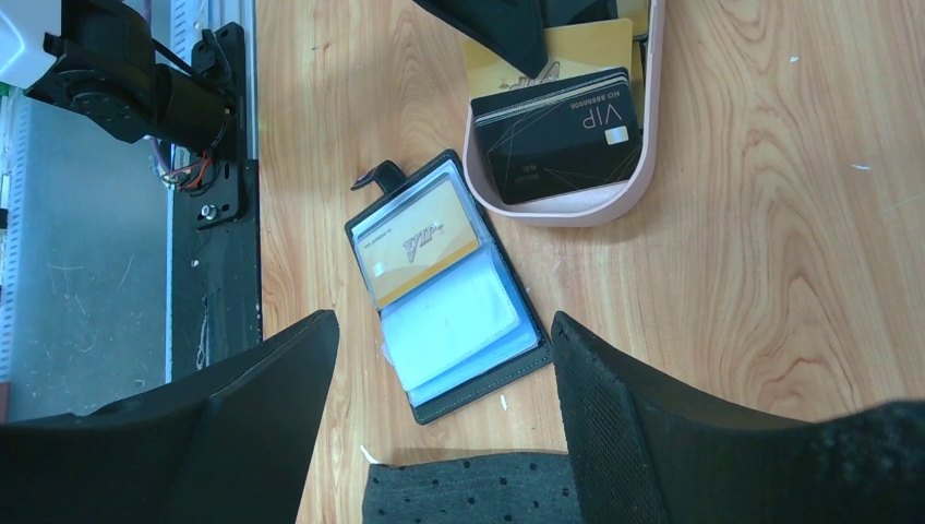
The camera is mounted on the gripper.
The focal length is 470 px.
I need to move sideways to line up with the dotted grey cloth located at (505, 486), and the move is 3 centimeters right.
The remaining forward travel before the fingers are even with the card holder located at (490, 357) is 6 centimeters.
The fingertips would come level with the gold card located at (422, 239) after a forward move of 13 centimeters.
From the hand's current position, the gold card located at (422, 239) is to the left.
Measured against the claw, the card holder located at (490, 357) lies right.
